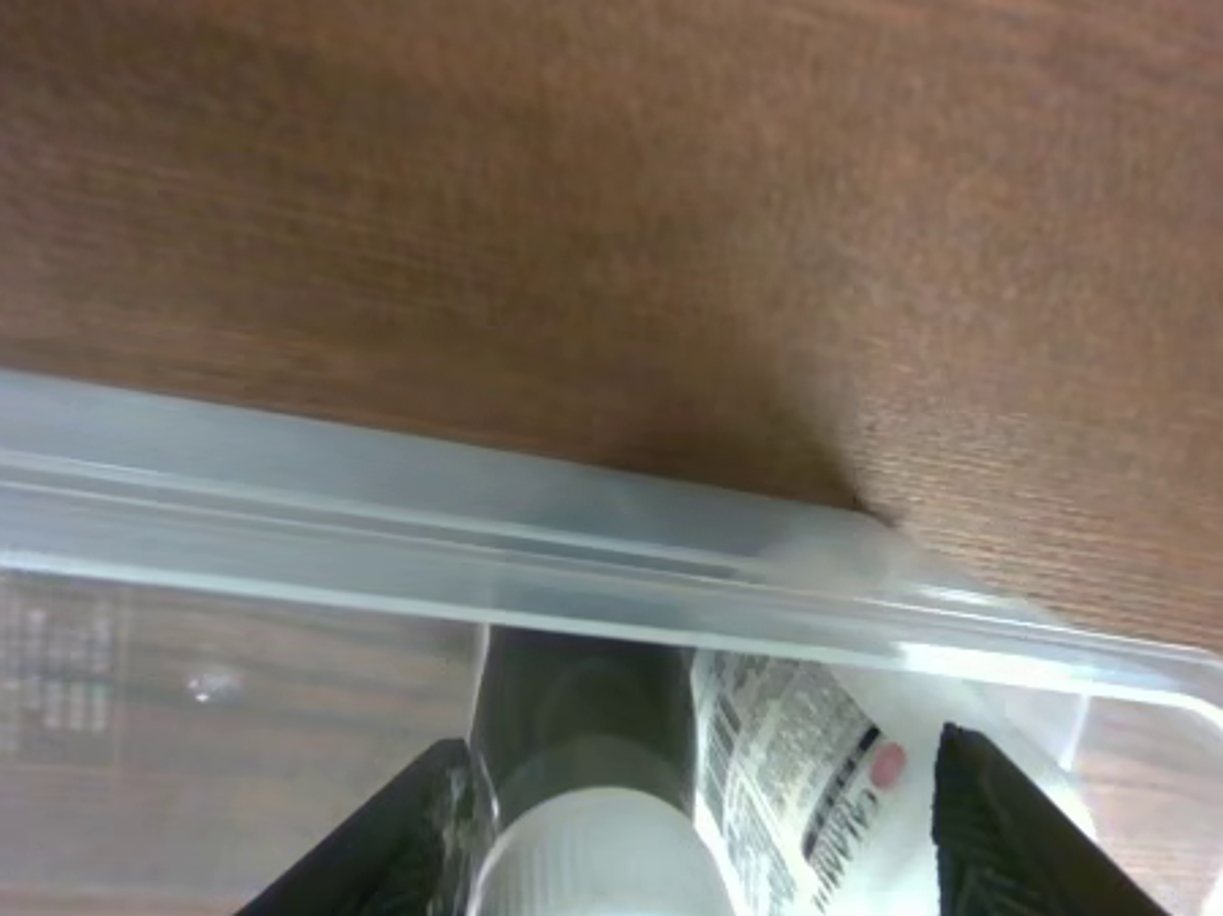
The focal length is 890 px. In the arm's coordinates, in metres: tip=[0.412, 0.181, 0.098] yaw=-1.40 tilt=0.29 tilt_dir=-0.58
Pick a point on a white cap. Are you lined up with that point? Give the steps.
White cap: pixel (601, 862)
Spot straight below the gripper: (662, 768)
Gap right in the image: about -0.008 m
Gap up in the image: about -0.005 m
Image right, in the arm's axes = (cos(yaw), sin(yaw)) = (cos(-1.40), sin(-1.40)) = (0.170, -0.985)
Image up, in the arm's axes = (-sin(yaw), cos(yaw)) = (0.985, 0.170)
Move = gap right * image right + gap up * image up = -0.008 * (0.170, -0.985) + (-0.005) * (0.985, 0.170) = (-0.006, 0.007) m
Goal = tip + move = (0.412, 0.181) + (-0.006, 0.007) = (0.406, 0.188) m
Distance to move = sqrt((-0.006)^2 + 0.007^2) = 0.009 m
Lined up (within 0.02 m)? 0.009 < 0.02, so yes
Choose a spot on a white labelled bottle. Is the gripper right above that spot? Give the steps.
White labelled bottle: pixel (822, 778)
Spot straight below the gripper: (662, 768)
Gap right in the image: about 0.030 m
Gap up in the image: about -0.021 m
Image right, in the arm's axes = (cos(yaw), sin(yaw)) = (cos(-1.40), sin(-1.40)) = (0.170, -0.985)
Image up, in the arm's axes = (-sin(yaw), cos(yaw)) = (0.985, 0.170)
Move = gap right * image right + gap up * image up = 0.030 * (0.170, -0.985) + (-0.021) * (0.985, 0.170) = (-0.016, -0.033) m
Goal = tip + move = (0.412, 0.181) + (-0.016, -0.033) = (0.396, 0.148) m
Distance to move = sqrt((-0.016)^2 + (-0.033)^2) = 0.037 m
Lined up (within 0.02 m)? 0.037 >= 0.02, so no
